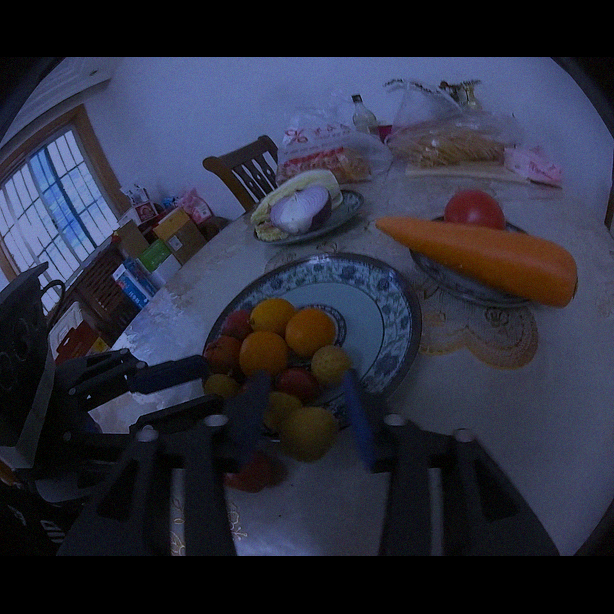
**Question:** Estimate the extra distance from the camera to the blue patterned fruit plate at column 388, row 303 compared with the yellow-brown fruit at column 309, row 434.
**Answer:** The distance from the camera to the blue patterned fruit plate at column 388, row 303 exceeds that to the yellow-brown fruit at column 309, row 434 by 7 cm.

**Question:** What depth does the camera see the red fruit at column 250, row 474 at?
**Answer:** The red fruit at column 250, row 474 is at a depth of 10 cm.

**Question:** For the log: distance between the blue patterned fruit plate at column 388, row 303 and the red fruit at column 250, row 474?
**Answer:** Straight-line distance, the blue patterned fruit plate at column 388, row 303 to the red fruit at column 250, row 474: 15 cm.

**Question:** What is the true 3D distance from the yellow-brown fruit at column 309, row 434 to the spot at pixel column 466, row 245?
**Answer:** Straight-line distance, the yellow-brown fruit at column 309, row 434 to the spot at pixel column 466, row 245: 15 cm.

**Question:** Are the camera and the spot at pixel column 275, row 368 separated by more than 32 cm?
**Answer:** No

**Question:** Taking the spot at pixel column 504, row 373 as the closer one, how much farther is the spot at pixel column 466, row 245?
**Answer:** The difference in camera distance, the spot at pixel column 466, row 245 minus the spot at pixel column 504, row 373, is 2 cm.

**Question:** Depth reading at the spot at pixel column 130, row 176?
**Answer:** Seen from the camera, the spot at pixel column 130, row 176 lies at a depth of 147 cm.

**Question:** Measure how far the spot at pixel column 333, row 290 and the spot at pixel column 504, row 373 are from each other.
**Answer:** The distance from the spot at pixel column 333, row 290 to the spot at pixel column 504, row 373 is 16 cm.

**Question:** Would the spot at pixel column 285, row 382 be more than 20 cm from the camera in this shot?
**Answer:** No

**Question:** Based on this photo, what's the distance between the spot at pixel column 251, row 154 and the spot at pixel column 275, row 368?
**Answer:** The spot at pixel column 251, row 154 and the spot at pixel column 275, row 368 are 95 cm apart.

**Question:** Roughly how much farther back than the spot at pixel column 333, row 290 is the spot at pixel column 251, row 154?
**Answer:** The distance from the camera to the spot at pixel column 251, row 154 minus the distance to the spot at pixel column 333, row 290 comes out to 57 cm.

